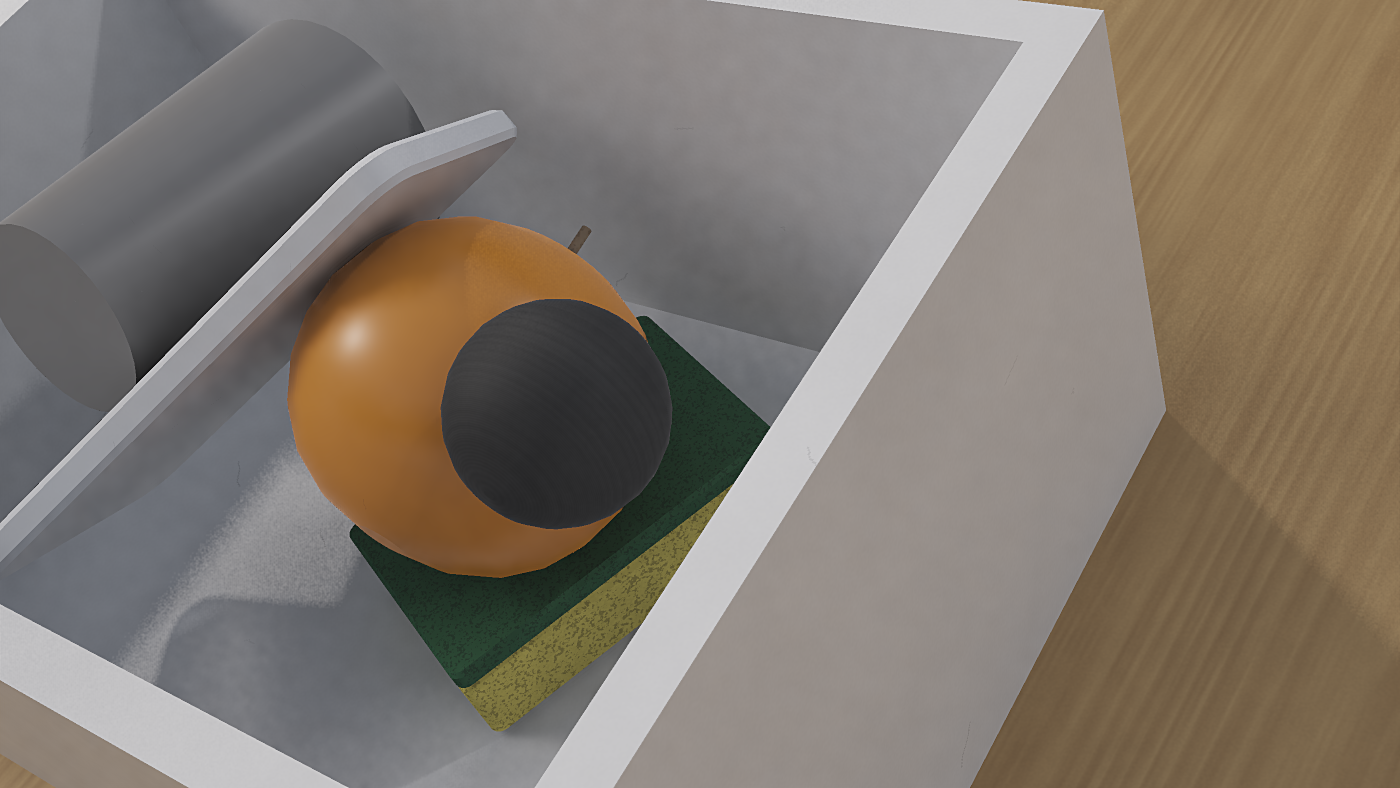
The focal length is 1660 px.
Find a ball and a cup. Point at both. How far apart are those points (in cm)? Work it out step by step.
Ball: at (556, 413), depth ~ 28.7 cm
Cup: at (187, 204), depth ~ 36.4 cm
Difference in the image plane ~ 9.8 cm
Depth difference = 36.4 - 28.7 = 7.7 cm
Distance = sqrt(difference in the image plane**2 + depth difference**2) = sqrt(9.8**2 + 7.7**2) = 12.5 cm
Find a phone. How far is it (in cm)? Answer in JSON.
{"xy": [246, 334], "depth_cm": 34.9}
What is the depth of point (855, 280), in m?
0.402
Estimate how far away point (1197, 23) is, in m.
0.479
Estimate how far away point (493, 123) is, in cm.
37.3
